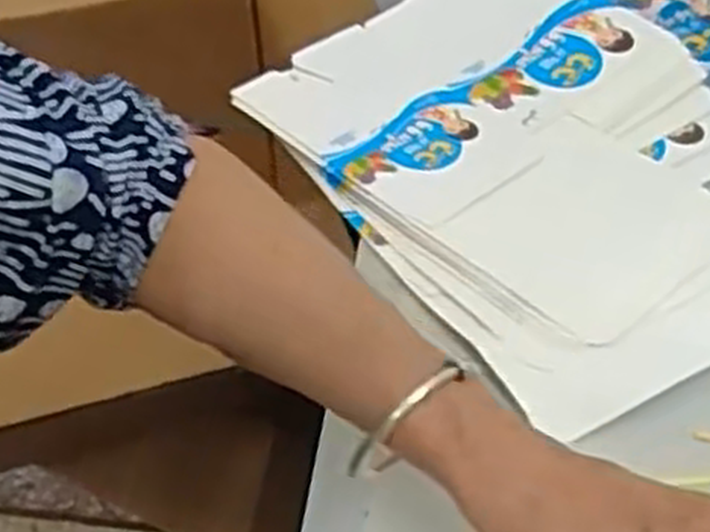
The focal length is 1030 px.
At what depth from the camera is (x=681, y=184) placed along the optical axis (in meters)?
0.578

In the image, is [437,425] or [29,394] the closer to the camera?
[437,425]

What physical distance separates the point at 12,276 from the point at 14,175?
0.041 metres

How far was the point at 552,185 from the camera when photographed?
22.36 inches

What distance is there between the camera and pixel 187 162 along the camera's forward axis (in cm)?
37.6

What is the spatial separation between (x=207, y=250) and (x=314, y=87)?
0.877ft

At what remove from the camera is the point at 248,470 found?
2.878 feet

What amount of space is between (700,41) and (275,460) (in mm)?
475

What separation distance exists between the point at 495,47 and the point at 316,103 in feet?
0.405

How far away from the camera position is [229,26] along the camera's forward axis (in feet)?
2.959

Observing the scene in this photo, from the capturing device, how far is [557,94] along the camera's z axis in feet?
2.048

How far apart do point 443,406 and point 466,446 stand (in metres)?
0.016

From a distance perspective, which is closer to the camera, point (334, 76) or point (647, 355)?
point (647, 355)

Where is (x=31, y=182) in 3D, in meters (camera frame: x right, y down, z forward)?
(-0.099, -0.025, 0.325)

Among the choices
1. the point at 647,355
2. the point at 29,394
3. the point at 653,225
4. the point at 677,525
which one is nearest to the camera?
the point at 677,525

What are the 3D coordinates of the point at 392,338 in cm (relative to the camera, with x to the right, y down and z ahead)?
(1.3, 2.5, 34.5)

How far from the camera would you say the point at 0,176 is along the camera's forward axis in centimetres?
31.0

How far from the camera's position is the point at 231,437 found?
88.8 centimetres

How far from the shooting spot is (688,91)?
0.638 m

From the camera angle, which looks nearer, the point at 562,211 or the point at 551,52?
the point at 562,211

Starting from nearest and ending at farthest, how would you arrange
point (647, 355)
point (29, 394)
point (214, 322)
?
point (214, 322)
point (647, 355)
point (29, 394)

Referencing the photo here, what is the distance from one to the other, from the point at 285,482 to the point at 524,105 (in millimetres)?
408

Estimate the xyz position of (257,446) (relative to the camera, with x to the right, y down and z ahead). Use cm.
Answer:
(-8.4, 15.5, 88.1)
